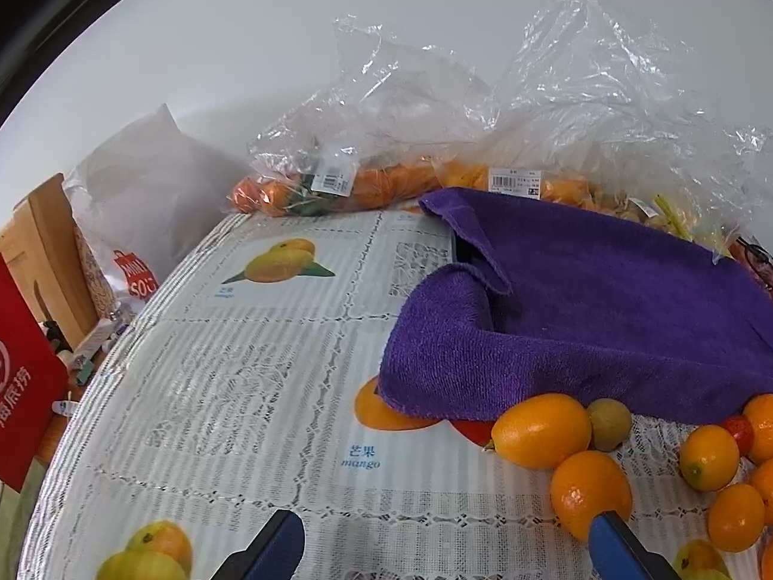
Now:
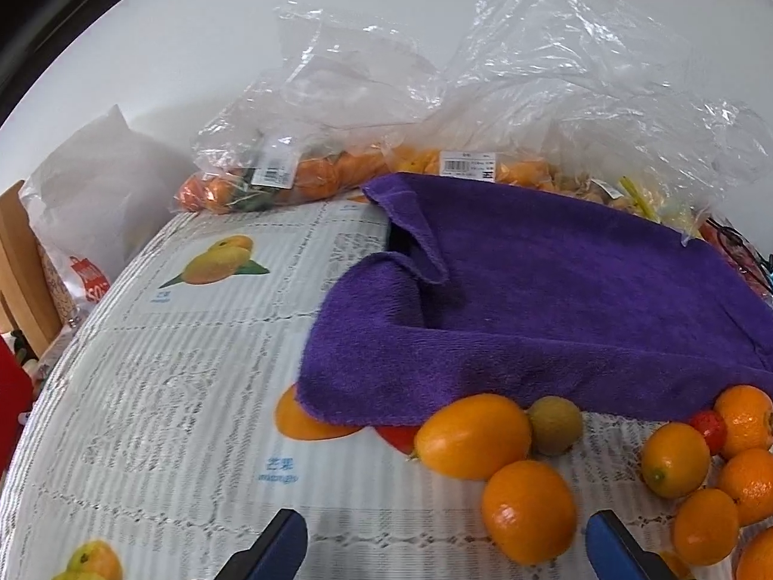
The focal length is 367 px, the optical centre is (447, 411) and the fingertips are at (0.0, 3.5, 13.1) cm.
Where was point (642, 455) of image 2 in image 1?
[680, 454]
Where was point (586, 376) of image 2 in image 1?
[635, 381]
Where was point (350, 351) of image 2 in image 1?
[433, 350]
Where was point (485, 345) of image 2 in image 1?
[554, 350]
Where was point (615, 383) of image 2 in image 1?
[659, 389]
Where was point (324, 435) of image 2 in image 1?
[403, 426]
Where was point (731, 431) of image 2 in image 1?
[757, 435]
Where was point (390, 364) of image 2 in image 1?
[470, 364]
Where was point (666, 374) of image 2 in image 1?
[702, 382]
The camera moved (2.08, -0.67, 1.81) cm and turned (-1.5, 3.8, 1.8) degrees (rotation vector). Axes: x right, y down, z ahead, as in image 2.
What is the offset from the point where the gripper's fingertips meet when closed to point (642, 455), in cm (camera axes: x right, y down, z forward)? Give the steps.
In image 1: (680, 454)
Lens distortion: noticeable, but triangulation still works here
Without the rotation = (680, 454) rotated by (1.5, -3.8, -1.8) degrees = (648, 436)
Disparity in y = 436 - 455 = -19 px
Pixels from centre = 436 - 411 = 25 px
Depth = (focal length × move down - pixels from centre × move ahead) / disparity = (367 × (-0.67) - 25 × 1.81) / (-19) = (-245.89 - 45.25) / (-19) = -291.14 / (-19) = 15.3 cm
Right of the camera ≈ 9.1 cm
Down from the camera ≈ 2.0 cm
From the fingertips = (right, down, depth) - fingertips = (9.1, 2.0, 15.3) - (0.0, 3.5, 13.1) = (9.1, -1.5, 2.2) cm
Would closing now pinch that exact spot? no
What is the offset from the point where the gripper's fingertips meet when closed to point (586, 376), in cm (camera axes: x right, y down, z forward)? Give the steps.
In image 1: (635, 381)
Lens distortion: too large to triangulate
Depth by eye ≈ 15.0 cm
Right of the camera ≈ 6.0 cm
Down from the camera ≈ -1.5 cm
From the fingertips = (right, down, depth) - fingertips = (6.0, -1.5, 15.0) - (0.0, 3.5, 13.1) = (6.0, -5.0, 1.9) cm
Would closing now pinch that exact spot? no
